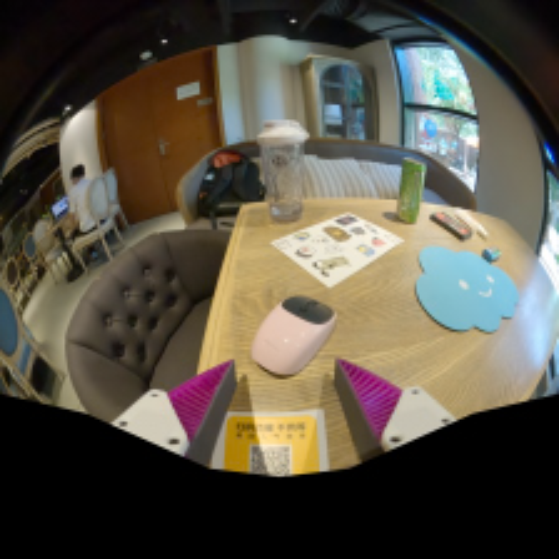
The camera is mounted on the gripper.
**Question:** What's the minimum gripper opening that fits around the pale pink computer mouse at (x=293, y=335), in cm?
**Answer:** 6.2cm

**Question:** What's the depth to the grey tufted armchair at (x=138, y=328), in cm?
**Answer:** 48.2cm

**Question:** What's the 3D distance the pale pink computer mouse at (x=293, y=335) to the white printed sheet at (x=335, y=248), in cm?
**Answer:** 20.9cm

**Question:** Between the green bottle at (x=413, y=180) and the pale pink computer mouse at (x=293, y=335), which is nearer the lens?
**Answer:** the pale pink computer mouse

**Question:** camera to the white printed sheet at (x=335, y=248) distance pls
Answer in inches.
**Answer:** 14.4in

